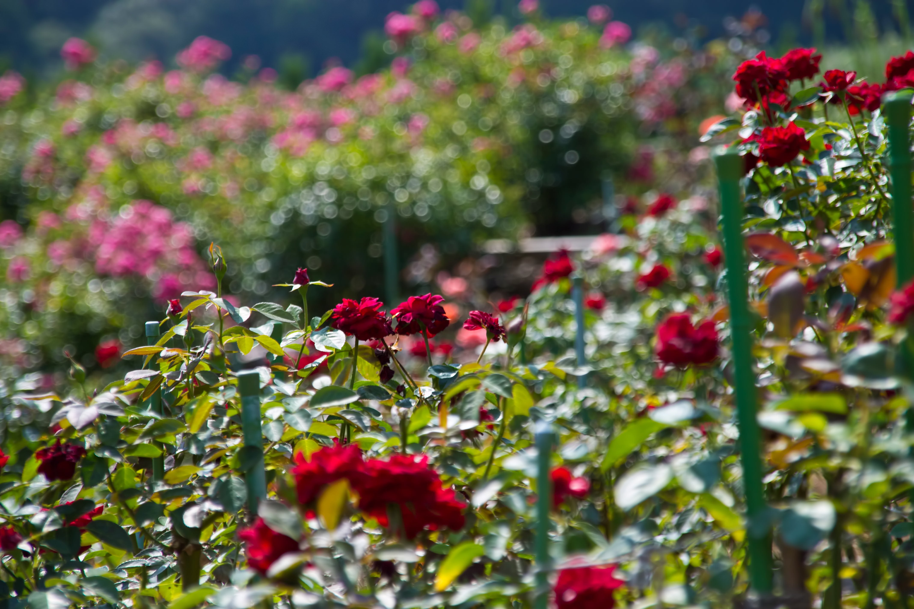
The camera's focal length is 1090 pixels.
**The red flower cluster at (384, 487) to the green leaf at (814, 403), how far? Measure in metres. Roughly is fine. Answer in JSON.**
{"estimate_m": 0.5}

**how long is the red flower cluster at (384, 487)
Measure in metres. Roughly is fine. Answer in JSON.**
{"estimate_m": 0.2}

